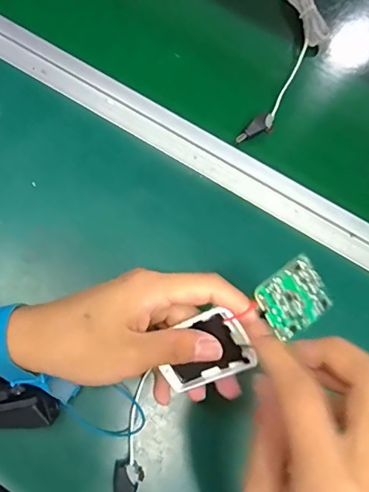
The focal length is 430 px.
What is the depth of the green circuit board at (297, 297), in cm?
25.0
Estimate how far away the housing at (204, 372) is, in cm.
26.2
